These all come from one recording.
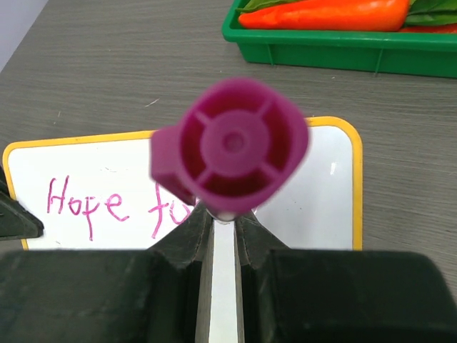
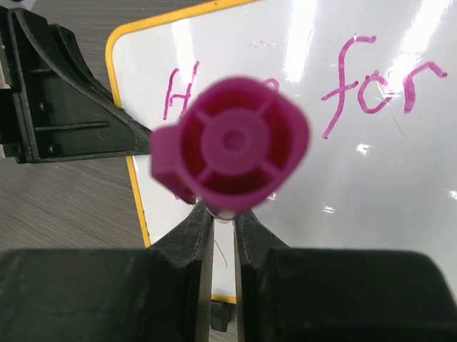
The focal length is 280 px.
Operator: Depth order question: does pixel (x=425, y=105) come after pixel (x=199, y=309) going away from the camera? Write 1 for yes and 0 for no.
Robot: 1
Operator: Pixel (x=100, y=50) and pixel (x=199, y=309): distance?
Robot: In the real scene, pixel (x=100, y=50) and pixel (x=199, y=309) are separated by 446 millimeters, point to point.
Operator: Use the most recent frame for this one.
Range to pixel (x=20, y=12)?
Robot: The camera sees pixel (x=20, y=12) at a depth of 176 millimeters.
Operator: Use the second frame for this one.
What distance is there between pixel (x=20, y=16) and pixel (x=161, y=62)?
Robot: Measured in 3D, the distance from pixel (x=20, y=16) to pixel (x=161, y=62) is 93 millimeters.
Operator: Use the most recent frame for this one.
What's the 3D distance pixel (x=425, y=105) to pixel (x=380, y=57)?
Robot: The estimated distance from pixel (x=380, y=57) to pixel (x=425, y=105) is 33 millimeters.
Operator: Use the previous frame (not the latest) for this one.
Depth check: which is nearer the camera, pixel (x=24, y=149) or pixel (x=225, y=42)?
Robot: Between pixel (x=24, y=149) and pixel (x=225, y=42), the one more in the foreground is pixel (x=24, y=149).
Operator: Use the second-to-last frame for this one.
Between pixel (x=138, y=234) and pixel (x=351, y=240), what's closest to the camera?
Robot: Weighing pixel (x=138, y=234) against pixel (x=351, y=240) for camera distance, the nearer is pixel (x=351, y=240).
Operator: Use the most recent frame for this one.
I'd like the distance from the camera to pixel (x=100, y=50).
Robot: The image puts pixel (x=100, y=50) at a depth of 412 millimeters.
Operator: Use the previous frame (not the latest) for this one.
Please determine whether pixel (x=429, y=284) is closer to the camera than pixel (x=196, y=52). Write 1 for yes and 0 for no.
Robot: 1
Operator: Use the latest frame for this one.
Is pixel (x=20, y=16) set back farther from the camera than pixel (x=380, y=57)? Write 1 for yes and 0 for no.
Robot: 1
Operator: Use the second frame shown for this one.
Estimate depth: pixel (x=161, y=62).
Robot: The range from the camera to pixel (x=161, y=62) is 182 millimeters.
